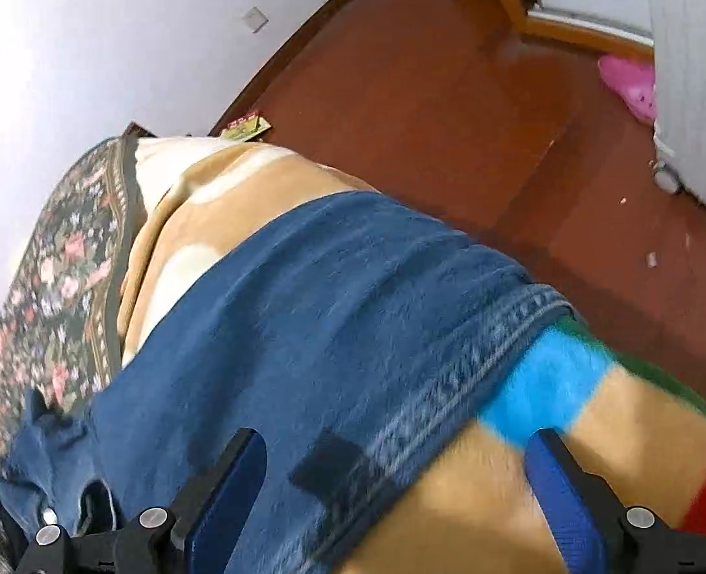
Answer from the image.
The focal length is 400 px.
Estimate the distance that separates the spot seen at (x=503, y=522) and the surface at (x=516, y=131). Answer: 83.6 centimetres
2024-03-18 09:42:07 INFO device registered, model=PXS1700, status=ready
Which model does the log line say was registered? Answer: The log line gives the model as PXS1700.
If you measured from the camera, would the surface at (x=344, y=69) or the spot seen at (x=503, y=522) be closer? Answer: the spot seen at (x=503, y=522)
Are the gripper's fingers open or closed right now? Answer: Open
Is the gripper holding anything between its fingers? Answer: No, there is nothing held between its fingers.
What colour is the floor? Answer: Reddish brown
